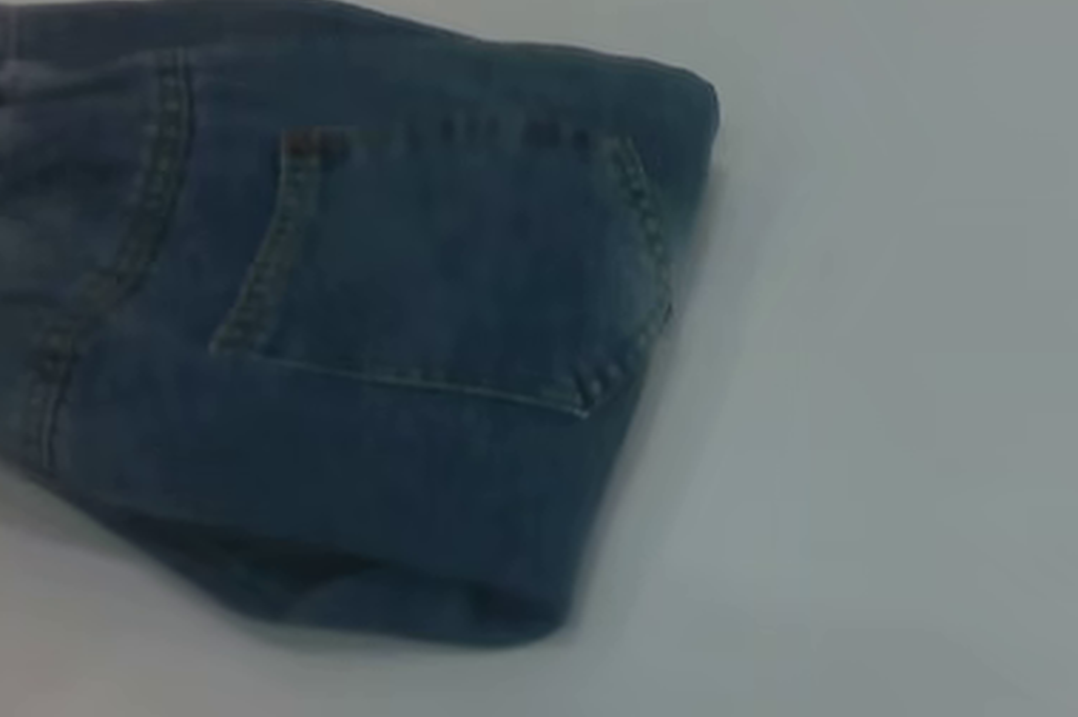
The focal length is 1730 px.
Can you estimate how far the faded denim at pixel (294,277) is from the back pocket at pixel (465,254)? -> 0.050 meters
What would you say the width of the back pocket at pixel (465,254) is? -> 0.121 meters
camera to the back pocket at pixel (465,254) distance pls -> 0.523 meters
